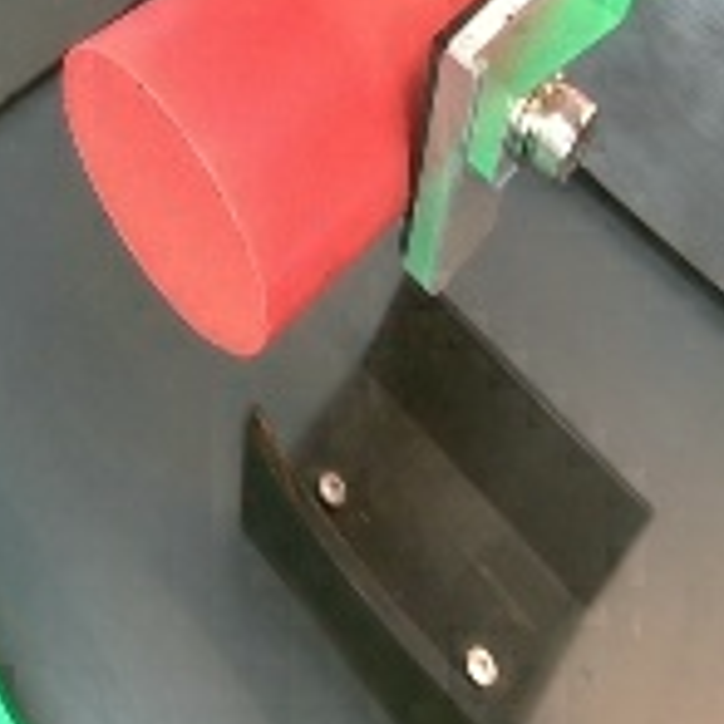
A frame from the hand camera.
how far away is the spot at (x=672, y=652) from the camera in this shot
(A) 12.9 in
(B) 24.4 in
A
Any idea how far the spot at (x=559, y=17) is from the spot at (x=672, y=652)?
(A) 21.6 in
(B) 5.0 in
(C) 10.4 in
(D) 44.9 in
C
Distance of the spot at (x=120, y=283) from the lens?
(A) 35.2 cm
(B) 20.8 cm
A
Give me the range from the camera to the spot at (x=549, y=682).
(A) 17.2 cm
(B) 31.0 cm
B
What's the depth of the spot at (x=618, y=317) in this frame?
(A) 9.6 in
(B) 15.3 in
B
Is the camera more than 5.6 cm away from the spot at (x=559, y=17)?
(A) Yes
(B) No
A
